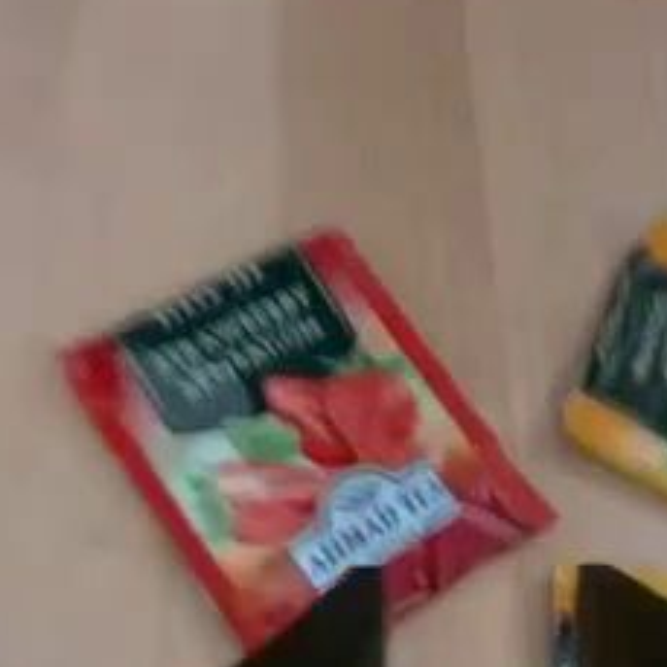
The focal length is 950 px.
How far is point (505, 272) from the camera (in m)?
0.207
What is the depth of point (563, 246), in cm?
21.4
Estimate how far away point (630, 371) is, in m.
0.199
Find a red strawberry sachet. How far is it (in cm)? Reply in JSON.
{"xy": [295, 435], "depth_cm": 17.8}
